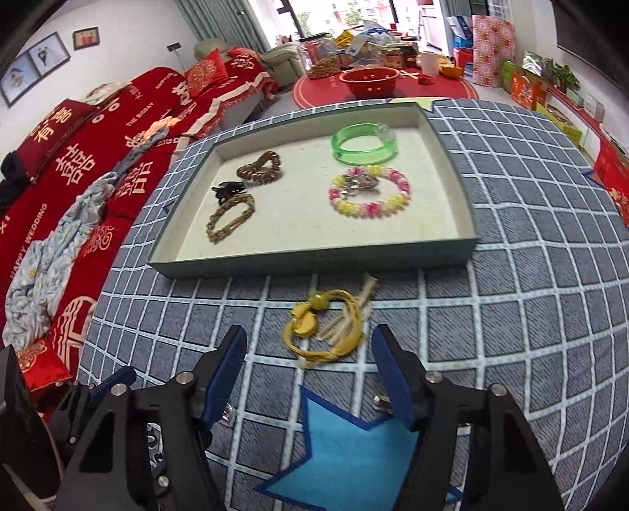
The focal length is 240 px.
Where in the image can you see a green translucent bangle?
(364, 144)

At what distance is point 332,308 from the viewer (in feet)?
0.539

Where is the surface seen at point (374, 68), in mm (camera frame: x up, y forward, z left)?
(631, 547, -210)

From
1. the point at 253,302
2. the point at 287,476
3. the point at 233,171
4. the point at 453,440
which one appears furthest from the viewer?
the point at 233,171

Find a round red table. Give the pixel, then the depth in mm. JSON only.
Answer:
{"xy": [319, 92], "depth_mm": 686}

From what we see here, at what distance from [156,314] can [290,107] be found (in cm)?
205.2

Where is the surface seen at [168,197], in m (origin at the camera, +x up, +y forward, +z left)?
(0.117, 0.342, 0.231)

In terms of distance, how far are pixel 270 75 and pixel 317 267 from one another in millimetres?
2408

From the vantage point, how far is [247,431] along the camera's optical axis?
135 millimetres

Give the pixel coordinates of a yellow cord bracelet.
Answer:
(324, 332)

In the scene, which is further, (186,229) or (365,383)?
(186,229)

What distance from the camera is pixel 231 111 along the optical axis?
127.5 centimetres

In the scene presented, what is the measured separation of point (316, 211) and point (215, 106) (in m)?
1.420

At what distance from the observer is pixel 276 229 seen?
21.4 centimetres

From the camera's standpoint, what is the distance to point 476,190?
0.174m

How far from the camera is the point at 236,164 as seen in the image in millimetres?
308

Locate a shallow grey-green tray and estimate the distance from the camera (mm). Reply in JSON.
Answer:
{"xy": [315, 261], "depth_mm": 164}

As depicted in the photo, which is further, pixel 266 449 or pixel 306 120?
pixel 306 120

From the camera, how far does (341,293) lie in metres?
0.161

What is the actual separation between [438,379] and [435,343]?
6.8 centimetres

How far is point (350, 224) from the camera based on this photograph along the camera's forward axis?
0.193 meters
